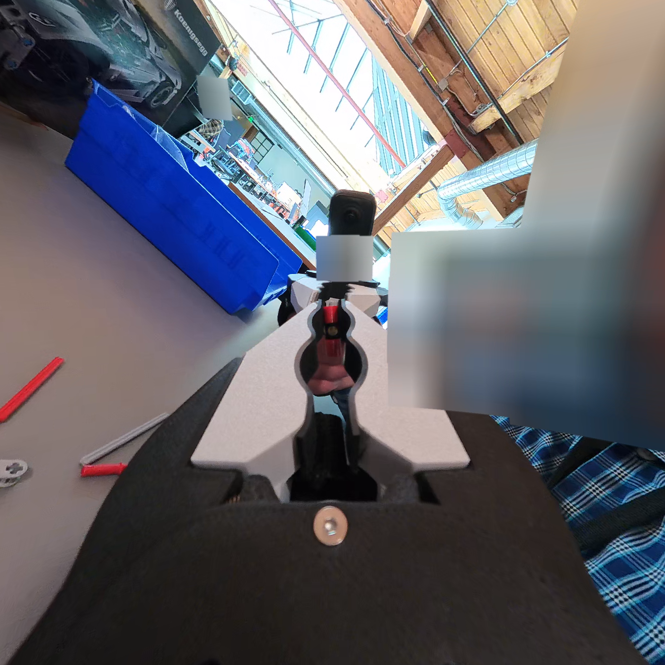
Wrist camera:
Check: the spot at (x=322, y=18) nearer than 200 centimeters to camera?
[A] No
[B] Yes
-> A
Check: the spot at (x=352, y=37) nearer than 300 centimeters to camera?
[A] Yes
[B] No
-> B
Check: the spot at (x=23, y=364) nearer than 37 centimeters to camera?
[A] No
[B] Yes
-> B
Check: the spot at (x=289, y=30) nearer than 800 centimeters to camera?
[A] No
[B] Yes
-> B
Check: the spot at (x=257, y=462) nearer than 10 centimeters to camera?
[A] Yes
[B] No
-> A
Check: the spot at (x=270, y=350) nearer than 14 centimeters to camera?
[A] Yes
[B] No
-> A
